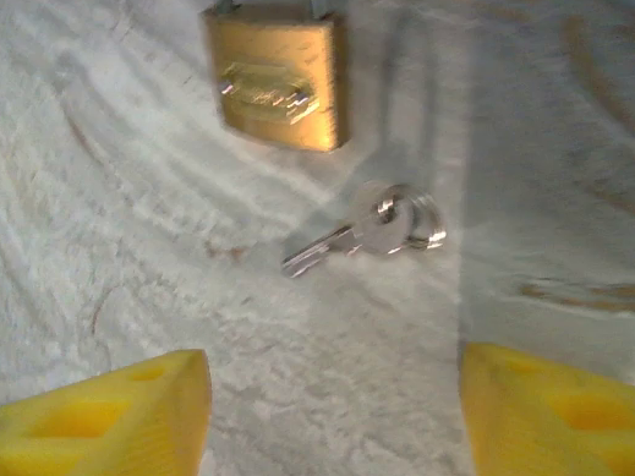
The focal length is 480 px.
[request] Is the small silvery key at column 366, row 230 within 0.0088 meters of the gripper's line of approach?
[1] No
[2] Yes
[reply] 1
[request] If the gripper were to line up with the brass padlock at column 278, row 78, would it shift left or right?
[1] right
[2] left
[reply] 2
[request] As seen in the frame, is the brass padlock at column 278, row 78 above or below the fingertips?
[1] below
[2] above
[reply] 2
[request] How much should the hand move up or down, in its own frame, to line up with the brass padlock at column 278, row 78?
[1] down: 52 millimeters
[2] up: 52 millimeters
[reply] 2
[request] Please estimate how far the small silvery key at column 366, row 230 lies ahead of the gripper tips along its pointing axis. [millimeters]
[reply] 21 millimeters
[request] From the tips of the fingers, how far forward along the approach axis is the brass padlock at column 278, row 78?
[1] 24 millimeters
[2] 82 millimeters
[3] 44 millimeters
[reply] 1
